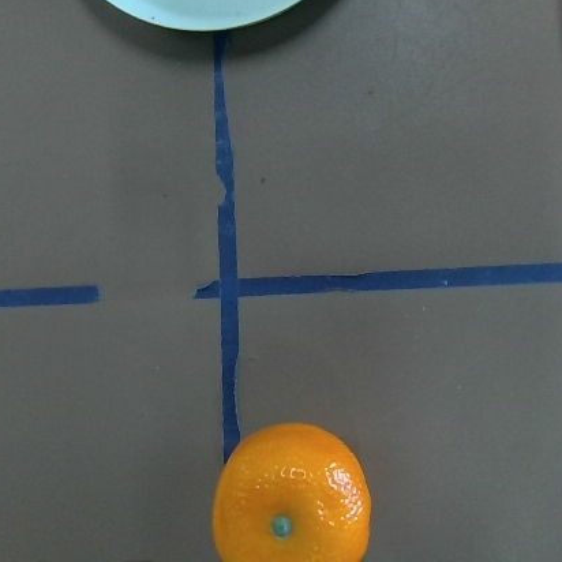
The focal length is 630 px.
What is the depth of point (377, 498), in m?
0.321
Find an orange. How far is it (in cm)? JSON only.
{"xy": [293, 497], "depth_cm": 27.1}
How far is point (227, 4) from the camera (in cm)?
34.7
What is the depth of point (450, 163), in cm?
33.2
